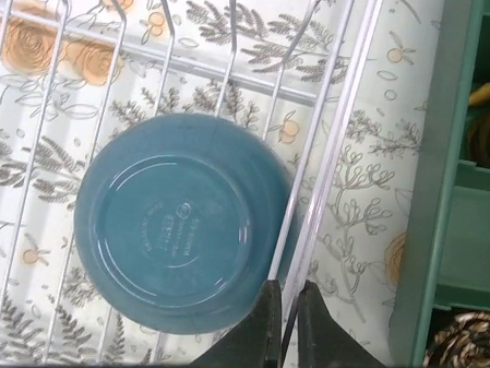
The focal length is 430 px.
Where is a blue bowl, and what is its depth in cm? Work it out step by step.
Position in the image: (181, 201)
Edge pixels: (147, 326), (205, 116)
Apparent span = √((205 - 147)² + (326 - 116)²) = 218 px
Physical span ≈ 10.0 cm
Distance = focal length × physical span / apparent span = 430 × 10.0 / 218 = 19.7 cm
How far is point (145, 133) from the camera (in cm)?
19.1
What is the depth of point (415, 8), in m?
0.245
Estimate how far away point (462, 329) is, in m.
0.189
